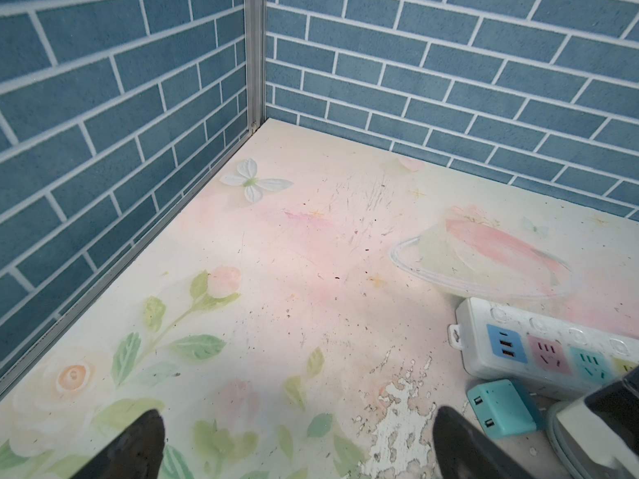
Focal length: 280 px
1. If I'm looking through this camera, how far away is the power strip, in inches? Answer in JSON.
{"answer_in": 12.5}
